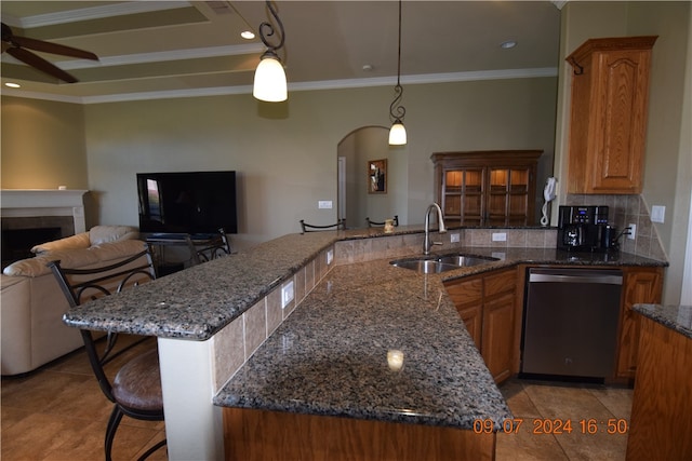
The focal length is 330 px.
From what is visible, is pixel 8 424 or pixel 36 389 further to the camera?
pixel 36 389

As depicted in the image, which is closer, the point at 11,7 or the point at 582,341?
the point at 582,341

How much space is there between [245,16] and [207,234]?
2919mm

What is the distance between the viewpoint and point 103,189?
17.7ft

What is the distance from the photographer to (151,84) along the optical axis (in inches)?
180

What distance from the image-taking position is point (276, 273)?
1095 millimetres

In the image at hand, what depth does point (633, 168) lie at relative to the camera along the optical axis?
2.39m

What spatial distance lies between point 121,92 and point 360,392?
598 centimetres

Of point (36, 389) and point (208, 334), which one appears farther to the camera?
point (36, 389)

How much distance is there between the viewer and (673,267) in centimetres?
212

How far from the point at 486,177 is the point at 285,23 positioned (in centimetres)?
275

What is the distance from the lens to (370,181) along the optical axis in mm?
6258

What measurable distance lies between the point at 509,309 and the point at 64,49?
14.1 feet

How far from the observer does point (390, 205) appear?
17.9 ft

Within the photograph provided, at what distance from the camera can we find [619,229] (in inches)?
104

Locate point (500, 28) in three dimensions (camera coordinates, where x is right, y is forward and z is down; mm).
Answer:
(1488, 3205, -1952)

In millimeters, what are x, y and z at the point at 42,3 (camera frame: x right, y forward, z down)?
(-2923, 3199, -2188)

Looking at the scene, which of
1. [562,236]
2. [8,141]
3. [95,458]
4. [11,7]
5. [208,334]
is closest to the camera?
[208,334]

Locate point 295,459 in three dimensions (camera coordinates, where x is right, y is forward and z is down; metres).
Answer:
(-0.11, 0.74, 0.51)

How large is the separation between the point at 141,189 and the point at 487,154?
4.83m

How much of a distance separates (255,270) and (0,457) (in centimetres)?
183

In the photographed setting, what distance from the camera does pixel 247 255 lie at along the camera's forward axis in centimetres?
142

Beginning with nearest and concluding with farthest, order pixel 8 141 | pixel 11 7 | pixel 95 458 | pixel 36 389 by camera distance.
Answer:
pixel 95 458
pixel 36 389
pixel 11 7
pixel 8 141
